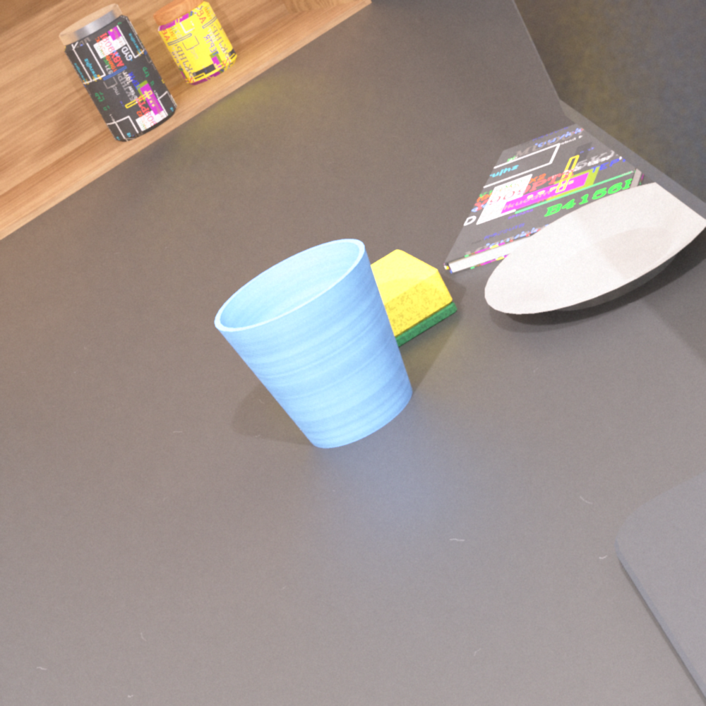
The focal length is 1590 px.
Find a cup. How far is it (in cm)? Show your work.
Location: (321, 342)
Opposite edges: (264, 384), (385, 311)
Size in the image = sqrt((385 - 264)^2 + (384 - 311)^2) = 141 px
Real size: about 7.6 cm
Distance from the camera = focal length * real size / size in the image = 1590 * 7.6 / 141 = 85.7 cm
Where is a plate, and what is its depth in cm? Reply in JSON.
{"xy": [594, 253], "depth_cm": 92.1}
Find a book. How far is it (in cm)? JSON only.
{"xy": [537, 193], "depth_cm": 104.3}
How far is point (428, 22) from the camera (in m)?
1.740
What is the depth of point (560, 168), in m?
1.064
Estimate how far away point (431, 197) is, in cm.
118.0
